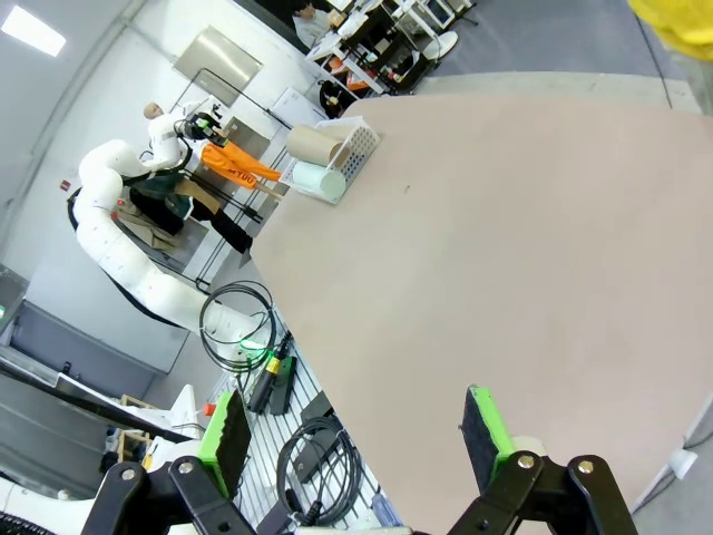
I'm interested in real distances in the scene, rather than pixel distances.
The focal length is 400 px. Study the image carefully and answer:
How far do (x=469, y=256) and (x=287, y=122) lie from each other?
3.914 m

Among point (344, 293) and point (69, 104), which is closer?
point (344, 293)

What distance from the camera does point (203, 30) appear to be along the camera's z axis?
11.358 ft

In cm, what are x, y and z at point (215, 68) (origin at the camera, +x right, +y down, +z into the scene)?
(-150.7, -223.9, 367.3)

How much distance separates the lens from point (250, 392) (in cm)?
104.9

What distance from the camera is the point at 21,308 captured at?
142.07 inches

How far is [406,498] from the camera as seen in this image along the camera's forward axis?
1.382ft

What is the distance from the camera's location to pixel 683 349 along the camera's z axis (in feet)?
0.896

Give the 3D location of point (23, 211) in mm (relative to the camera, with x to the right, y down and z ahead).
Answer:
(-3688, -774, 3316)

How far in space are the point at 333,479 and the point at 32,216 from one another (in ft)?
14.962

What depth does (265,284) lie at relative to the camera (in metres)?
1.006

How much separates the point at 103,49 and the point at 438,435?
4578 millimetres

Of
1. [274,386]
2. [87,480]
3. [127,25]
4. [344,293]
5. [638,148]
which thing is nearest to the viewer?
[638,148]

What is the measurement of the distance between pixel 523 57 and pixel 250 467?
2.581 meters

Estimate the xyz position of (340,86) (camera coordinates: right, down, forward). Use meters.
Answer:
(-0.176, -1.862, 3.563)

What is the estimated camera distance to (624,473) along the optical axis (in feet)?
0.873

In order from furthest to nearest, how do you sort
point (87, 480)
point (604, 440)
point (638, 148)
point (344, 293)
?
point (87, 480) > point (344, 293) > point (638, 148) > point (604, 440)

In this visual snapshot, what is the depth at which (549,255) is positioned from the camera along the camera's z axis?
436 mm

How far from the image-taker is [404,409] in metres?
0.493

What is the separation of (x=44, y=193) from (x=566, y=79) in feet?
15.695

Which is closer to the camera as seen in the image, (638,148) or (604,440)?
(604,440)

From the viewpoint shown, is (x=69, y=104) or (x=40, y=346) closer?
(x=69, y=104)

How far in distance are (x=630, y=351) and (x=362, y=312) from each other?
1.373ft
